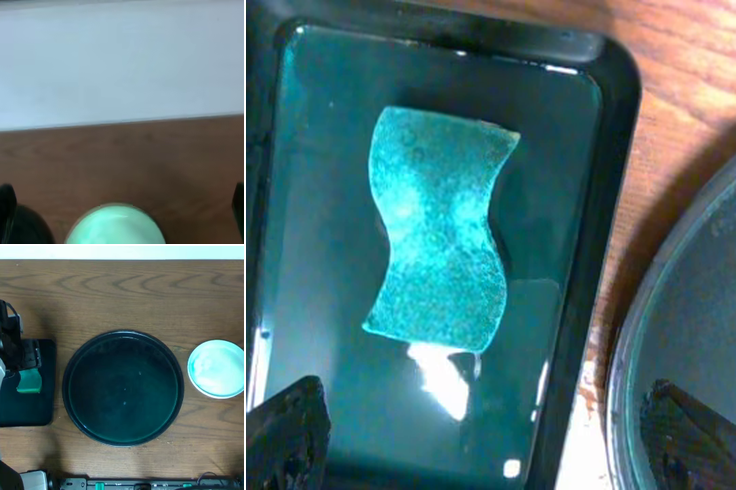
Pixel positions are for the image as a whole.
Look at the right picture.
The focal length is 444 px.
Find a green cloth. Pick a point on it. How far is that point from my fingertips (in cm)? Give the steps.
Where the fingertips would meet: at (480, 402), depth ≈ 9.5 cm
Green cloth: at (441, 233), depth ≈ 22.1 cm
Ahead = object depth − fingertip depth = 22.1 − 9.5 = 12.6 cm
Right of the fingertips ≈ -2.1 cm
Down from the fingertips ≈ -4.0 cm
Straight-line distance = √(ahead² + right² + down²) = √(12.6² + (-2.1)² + (-4.0)²) = 13.4 cm
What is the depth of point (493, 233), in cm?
24.7
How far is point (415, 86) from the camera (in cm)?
23.6
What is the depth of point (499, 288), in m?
0.227
